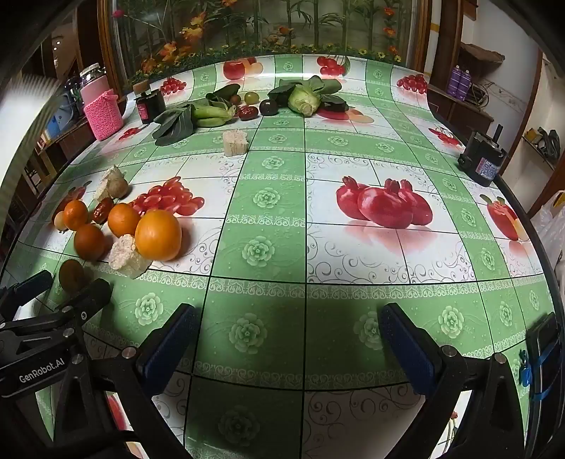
### Depth reading at the small cabbage at (x=302, y=99)? Tell me briefly.
250 millimetres or so.

### Estimate how far the spot at (x=221, y=219) lies from the small cabbage at (x=302, y=99) in the physical scene. Tell me briefly.
Close to 215 millimetres.

### the depth at the spot at (x=167, y=207)? Tell me briefly.
Its depth is about 162 millimetres.

### the spot at (x=159, y=361) further than 37 millimetres from cam
Yes or no?
Yes.

### What's the depth of the spot at (x=221, y=219) in this frame? Tell me briefly.
It's 153 millimetres away.

### Which sits further from the lens, the spot at (x=334, y=192) or the spot at (x=129, y=344)? Tell me briefly.
The spot at (x=334, y=192), I'd say.

